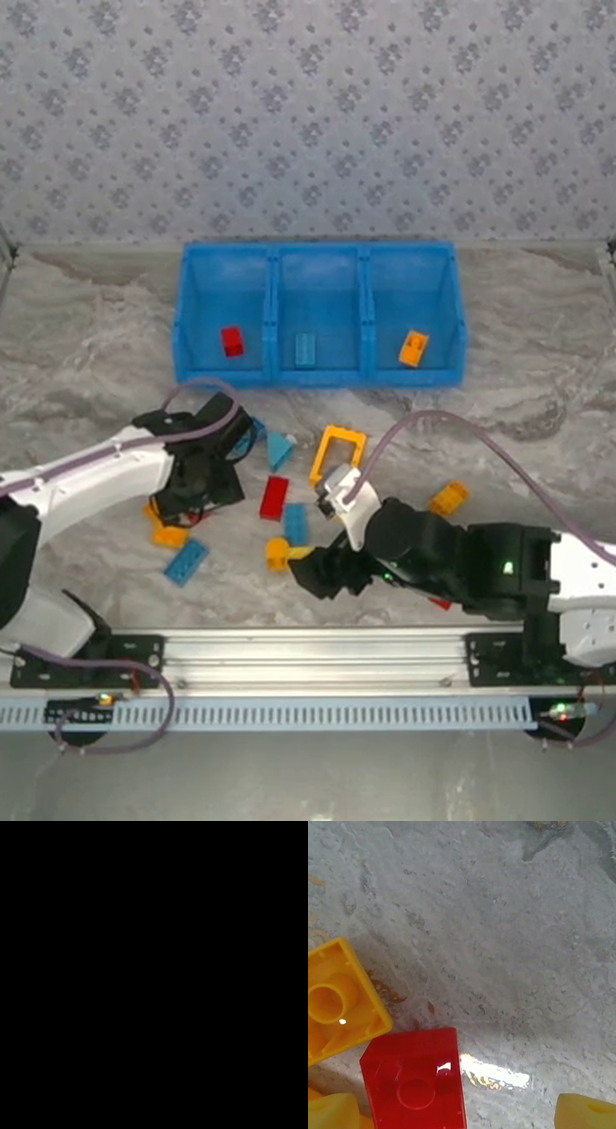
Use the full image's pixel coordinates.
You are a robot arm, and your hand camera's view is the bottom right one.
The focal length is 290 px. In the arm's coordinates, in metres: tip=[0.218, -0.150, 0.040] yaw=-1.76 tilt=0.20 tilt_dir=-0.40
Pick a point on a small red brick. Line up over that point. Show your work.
Small red brick: pixel (417, 1081)
Where the gripper would land: (455, 1097)
Gap right in the picture: about -0.013 m
Gap up in the picture: about 0.008 m
Picture right, in the arm's axes = (cos(yaw), sin(yaw)) = (cos(-1.76), sin(-1.76)) = (-0.188, -0.982)
Picture up, in the arm's axes = (-sin(yaw), cos(yaw)) = (0.982, -0.188)
Move = gap right * picture right + gap up * picture up = -0.013 * (-0.188, -0.982) + 0.008 * (0.982, -0.188) = (0.010, 0.011) m
Target = tip + move = (0.218, -0.150) + (0.010, 0.011) = (0.228, -0.139) m
Distance to move = sqrt(0.010^2 + 0.011^2) = 0.015 m
Lined up already (within 0.02 m)? 0.015 < 0.02, so yes
